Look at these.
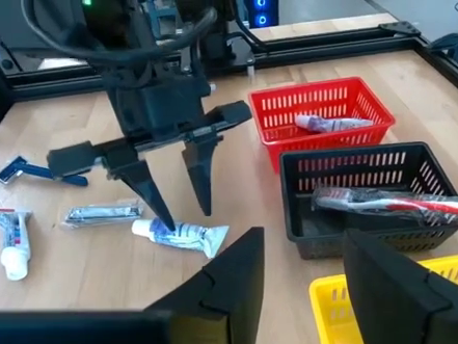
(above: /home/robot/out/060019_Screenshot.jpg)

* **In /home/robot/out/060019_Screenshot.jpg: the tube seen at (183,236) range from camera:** 31.8 cm
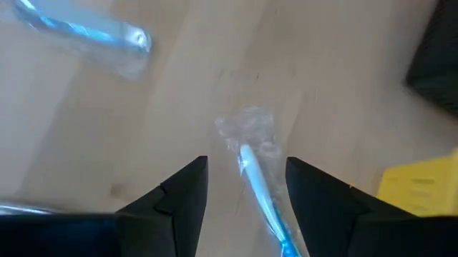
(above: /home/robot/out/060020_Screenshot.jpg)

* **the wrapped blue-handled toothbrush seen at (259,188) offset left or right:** right: 1.0 cm
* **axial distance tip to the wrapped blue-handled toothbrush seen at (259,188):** 3.0 cm
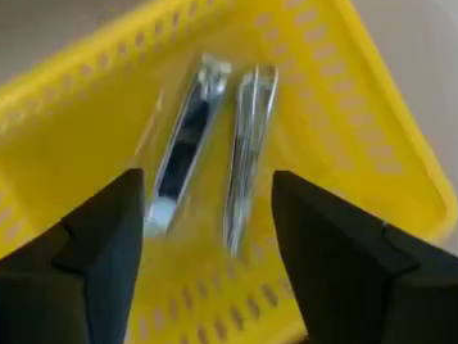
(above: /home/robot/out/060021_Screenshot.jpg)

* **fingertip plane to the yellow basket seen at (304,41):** 5.8 cm
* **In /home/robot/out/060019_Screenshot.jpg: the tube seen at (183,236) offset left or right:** left: 9.8 cm
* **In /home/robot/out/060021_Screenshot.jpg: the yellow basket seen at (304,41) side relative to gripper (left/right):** right
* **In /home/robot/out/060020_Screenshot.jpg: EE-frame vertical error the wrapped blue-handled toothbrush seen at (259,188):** down: 3.4 cm
